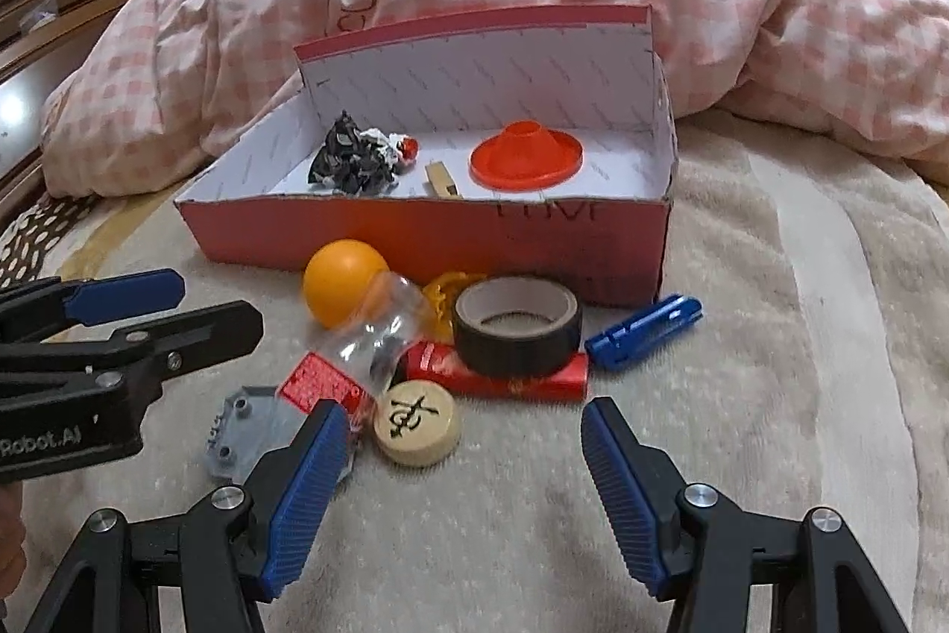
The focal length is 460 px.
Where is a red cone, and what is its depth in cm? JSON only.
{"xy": [527, 159], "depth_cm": 25.9}
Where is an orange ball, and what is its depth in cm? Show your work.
Pixel: (342, 279)
Opposite edges: (310, 314), (369, 245)
Size in pixels = √((369 − 310)² + (314 − 245)²) = 91 px
Real size ≈ 3.9 cm
Depth = focal length × real size ÷ size in pixels = 460 × 3.9 ÷ 91 = 19.7 cm
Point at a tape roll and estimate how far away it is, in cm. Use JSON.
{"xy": [517, 335], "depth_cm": 14.9}
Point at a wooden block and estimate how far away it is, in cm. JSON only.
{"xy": [443, 179], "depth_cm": 25.8}
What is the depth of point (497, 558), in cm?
12.2
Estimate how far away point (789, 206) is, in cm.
20.8
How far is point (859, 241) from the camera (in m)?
0.17
